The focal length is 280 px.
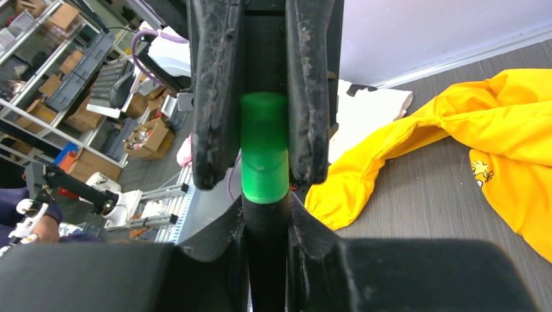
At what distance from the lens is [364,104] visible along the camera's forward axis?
69.5 cm

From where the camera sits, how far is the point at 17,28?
3.05 metres

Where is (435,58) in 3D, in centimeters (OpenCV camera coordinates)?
(41.6, -25.8, 71.4)

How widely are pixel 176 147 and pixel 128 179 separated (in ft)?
2.74

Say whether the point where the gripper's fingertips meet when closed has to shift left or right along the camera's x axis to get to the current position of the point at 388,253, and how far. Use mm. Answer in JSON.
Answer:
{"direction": "right", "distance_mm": 17}

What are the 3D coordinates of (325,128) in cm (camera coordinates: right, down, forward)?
(1.2, -0.7, 6.5)

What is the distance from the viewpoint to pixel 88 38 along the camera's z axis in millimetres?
3687

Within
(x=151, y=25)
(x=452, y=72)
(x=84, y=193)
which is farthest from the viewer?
(x=84, y=193)

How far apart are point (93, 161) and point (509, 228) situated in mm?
3869

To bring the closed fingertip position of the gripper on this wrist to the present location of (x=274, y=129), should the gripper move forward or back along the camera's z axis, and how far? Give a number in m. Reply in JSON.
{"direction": "back", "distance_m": 0.067}

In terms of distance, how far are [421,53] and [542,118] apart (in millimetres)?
378

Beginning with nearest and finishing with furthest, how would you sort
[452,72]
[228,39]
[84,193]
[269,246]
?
1. [228,39]
2. [269,246]
3. [452,72]
4. [84,193]

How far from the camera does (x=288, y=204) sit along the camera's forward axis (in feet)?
0.31

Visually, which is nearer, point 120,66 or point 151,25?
point 151,25

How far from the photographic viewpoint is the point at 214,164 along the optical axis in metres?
0.07

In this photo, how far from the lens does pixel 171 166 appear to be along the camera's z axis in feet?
9.52

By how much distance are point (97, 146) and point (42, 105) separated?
804 millimetres

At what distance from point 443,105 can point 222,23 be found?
0.54 metres

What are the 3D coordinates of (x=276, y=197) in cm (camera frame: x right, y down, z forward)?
(0.1, 1.2, 8.9)

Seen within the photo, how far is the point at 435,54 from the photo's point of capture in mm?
708

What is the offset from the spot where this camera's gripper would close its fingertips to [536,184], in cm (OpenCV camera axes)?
(38.6, 1.9, 25.6)

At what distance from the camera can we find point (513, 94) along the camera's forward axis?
452 mm

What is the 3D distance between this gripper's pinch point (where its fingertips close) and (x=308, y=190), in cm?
54.5

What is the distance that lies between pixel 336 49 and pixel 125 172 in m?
3.89

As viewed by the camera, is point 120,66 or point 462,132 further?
point 120,66

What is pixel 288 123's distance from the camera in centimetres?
7.5
